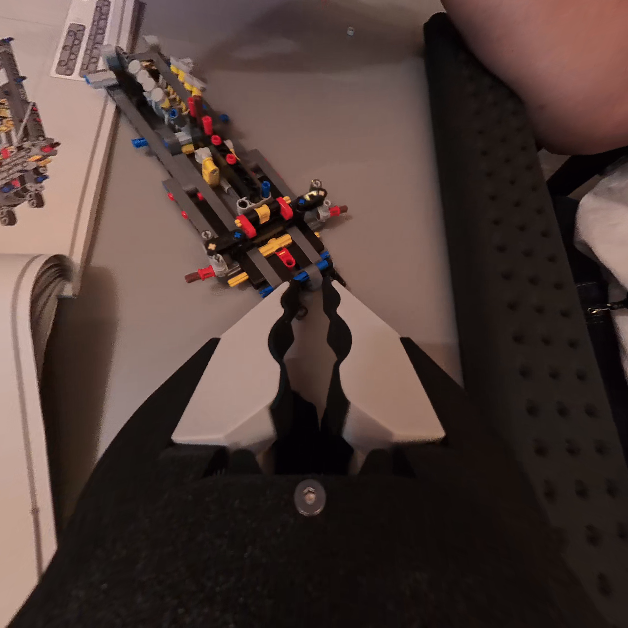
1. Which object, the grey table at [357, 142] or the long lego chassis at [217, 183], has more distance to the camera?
the grey table
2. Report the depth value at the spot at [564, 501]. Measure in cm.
14 centimetres
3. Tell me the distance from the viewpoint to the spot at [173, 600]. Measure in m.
0.04 metres
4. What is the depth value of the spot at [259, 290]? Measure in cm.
17 centimetres
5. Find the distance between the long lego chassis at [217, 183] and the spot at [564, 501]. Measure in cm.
28 centimetres
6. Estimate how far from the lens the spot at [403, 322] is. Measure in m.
0.18 metres
